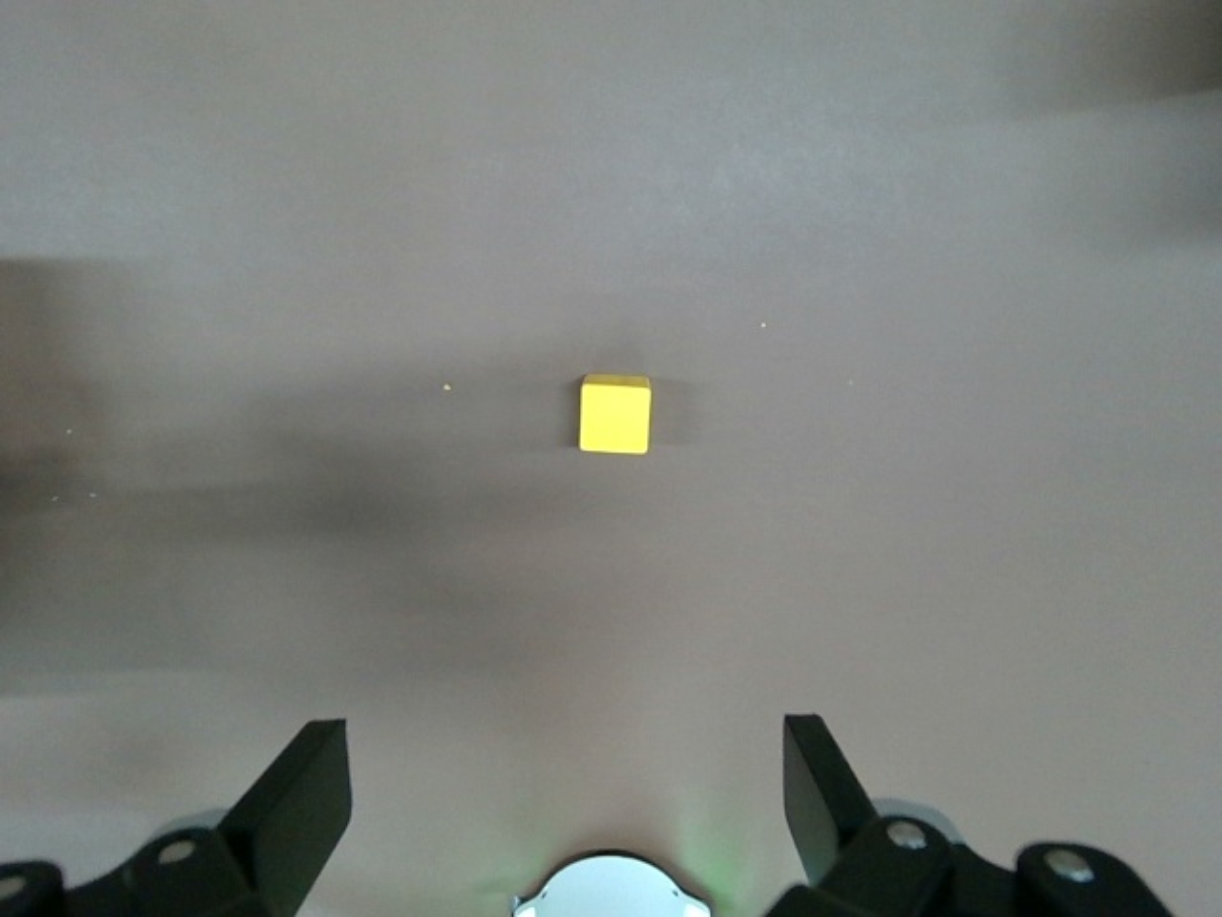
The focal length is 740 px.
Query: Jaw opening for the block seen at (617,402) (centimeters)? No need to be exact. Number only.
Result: 5
